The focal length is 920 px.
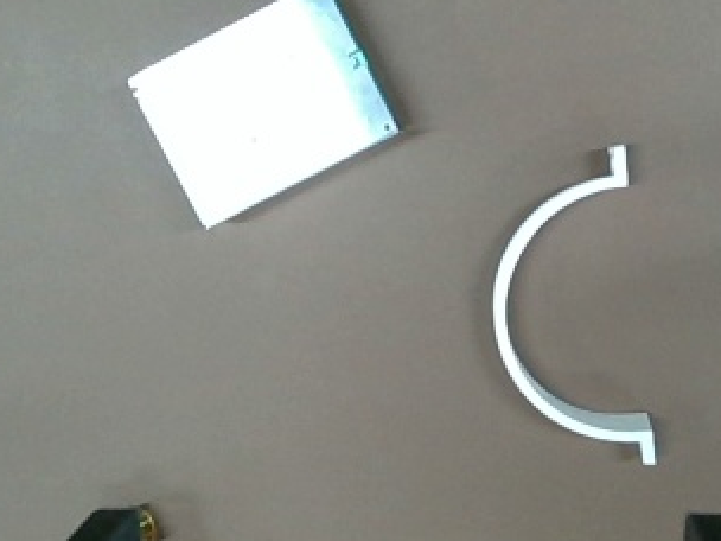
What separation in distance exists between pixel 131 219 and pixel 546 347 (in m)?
0.276

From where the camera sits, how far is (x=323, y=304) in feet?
1.958

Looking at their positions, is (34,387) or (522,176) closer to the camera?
(522,176)

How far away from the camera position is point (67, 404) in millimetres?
630

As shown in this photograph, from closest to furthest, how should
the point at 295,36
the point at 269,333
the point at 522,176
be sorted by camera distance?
1. the point at 295,36
2. the point at 522,176
3. the point at 269,333

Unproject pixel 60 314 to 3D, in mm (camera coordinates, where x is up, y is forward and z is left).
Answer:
(-27, 620, 191)

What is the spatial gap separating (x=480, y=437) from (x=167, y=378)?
20.6cm

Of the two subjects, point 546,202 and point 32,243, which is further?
point 32,243

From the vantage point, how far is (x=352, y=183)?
0.582m

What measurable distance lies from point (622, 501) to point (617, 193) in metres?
0.202

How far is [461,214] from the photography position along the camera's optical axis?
0.576 metres

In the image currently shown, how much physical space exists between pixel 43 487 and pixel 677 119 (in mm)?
475

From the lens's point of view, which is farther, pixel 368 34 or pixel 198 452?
pixel 198 452

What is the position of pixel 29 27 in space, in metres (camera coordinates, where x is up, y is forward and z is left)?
(0.152, 0.591, 0.205)

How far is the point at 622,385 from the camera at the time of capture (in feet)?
1.904

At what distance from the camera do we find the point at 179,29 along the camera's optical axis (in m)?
0.579

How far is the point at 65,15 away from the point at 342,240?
8.74 inches

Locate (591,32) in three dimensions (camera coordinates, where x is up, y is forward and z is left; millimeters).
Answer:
(147, 547, -142)

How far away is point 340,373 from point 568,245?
0.550 ft

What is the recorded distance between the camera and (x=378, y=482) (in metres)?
0.612

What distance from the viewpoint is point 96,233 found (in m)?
0.608

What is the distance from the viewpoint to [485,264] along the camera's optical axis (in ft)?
1.900

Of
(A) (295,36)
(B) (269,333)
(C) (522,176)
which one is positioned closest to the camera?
(A) (295,36)
